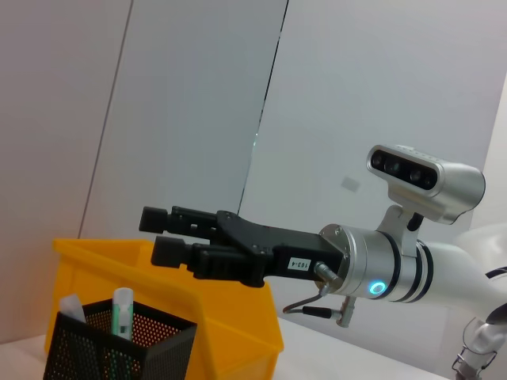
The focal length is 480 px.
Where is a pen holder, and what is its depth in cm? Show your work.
Pixel: (85, 351)
Edges: (52, 339), (193, 339)
Apparent size = 193 − 52 = 141 px
Physical size ≈ 9.4 cm
Distance = focal length × physical size / apparent size = 480 × 9.4 / 141 = 32.0 cm
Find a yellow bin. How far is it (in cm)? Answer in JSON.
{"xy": [238, 344], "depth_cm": 51.7}
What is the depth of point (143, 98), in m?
0.613
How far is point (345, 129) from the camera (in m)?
0.864
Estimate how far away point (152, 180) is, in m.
0.663
